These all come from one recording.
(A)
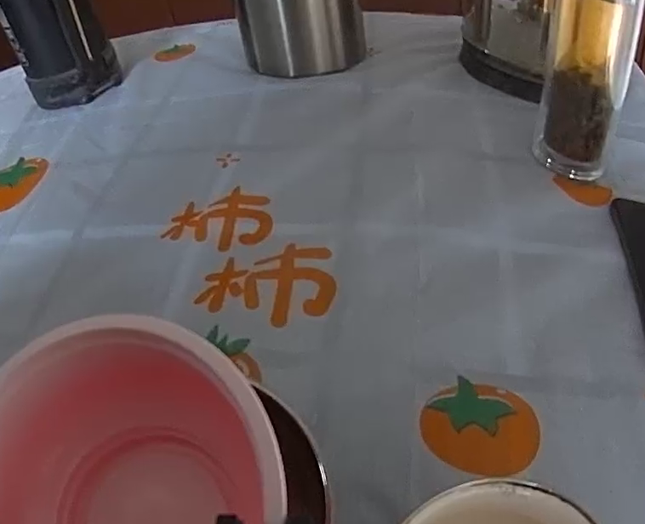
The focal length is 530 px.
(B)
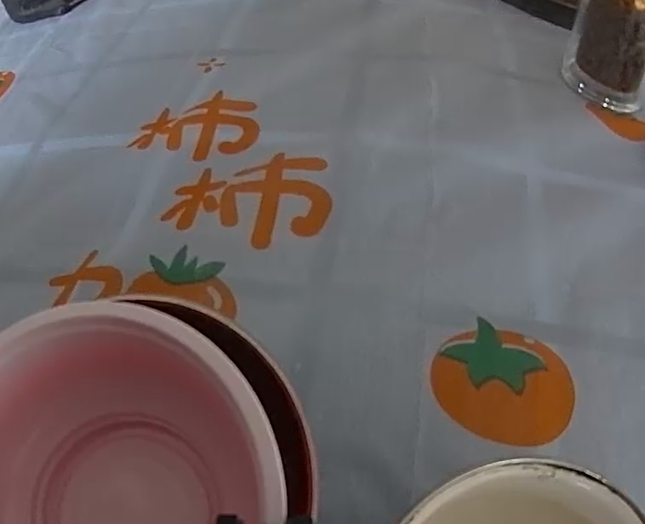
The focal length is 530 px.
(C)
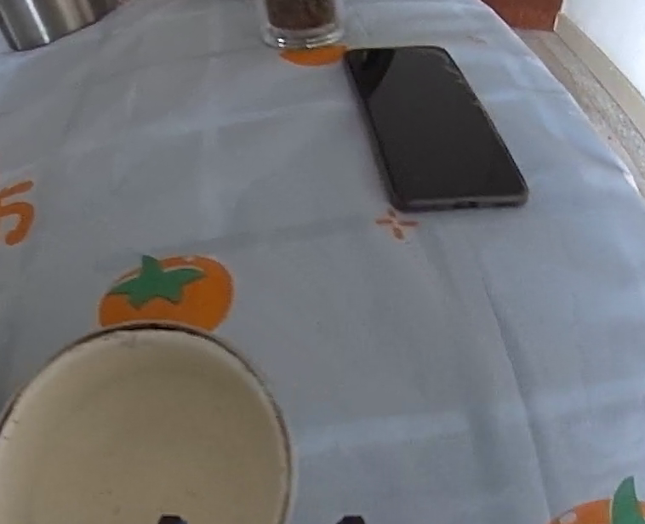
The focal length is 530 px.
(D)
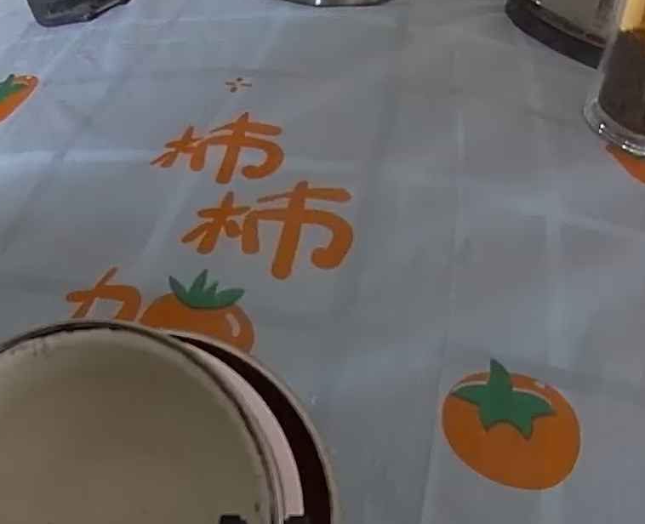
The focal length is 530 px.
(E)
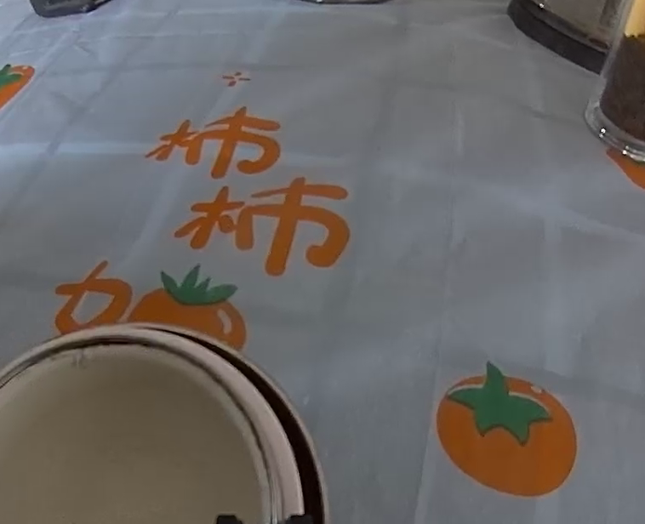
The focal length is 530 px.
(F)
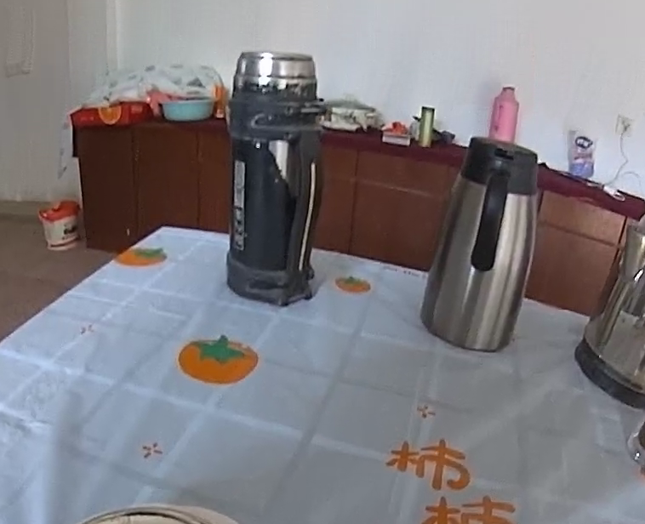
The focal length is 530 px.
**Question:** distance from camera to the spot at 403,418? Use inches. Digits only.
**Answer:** 20.0

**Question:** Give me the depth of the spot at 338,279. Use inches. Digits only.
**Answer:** 31.4

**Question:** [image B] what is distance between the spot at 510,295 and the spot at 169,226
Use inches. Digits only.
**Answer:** 6.7

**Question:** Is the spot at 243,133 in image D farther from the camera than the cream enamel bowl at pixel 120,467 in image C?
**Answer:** Yes

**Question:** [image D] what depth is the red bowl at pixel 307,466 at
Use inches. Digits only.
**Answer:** 5.2

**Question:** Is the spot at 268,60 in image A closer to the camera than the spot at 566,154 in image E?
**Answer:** No

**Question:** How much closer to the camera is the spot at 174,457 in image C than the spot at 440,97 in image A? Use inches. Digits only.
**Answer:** 12.3

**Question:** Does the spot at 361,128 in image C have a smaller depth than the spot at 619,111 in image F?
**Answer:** Yes

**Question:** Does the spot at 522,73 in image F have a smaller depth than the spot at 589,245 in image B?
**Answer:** No

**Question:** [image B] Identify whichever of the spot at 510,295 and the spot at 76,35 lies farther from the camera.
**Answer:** spot at 76,35

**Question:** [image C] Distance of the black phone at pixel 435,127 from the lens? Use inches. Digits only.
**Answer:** 11.6

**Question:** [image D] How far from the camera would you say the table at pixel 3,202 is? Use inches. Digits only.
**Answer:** 12.0

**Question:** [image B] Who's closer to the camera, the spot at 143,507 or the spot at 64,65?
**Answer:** spot at 143,507

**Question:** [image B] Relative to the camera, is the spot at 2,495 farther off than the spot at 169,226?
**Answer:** No

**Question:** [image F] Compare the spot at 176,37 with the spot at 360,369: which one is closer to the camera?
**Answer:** spot at 360,369

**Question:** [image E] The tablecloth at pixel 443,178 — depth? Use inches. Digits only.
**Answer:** 11.5

